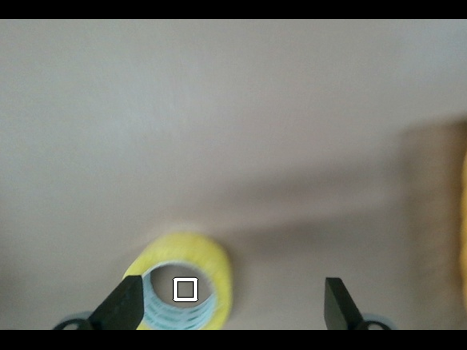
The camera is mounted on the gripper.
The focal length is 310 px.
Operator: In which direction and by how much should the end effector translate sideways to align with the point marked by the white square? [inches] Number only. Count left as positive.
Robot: +2.8
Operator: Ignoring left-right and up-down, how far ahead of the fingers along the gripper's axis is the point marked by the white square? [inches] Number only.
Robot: 7.1
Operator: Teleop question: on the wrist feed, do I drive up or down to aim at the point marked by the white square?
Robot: down
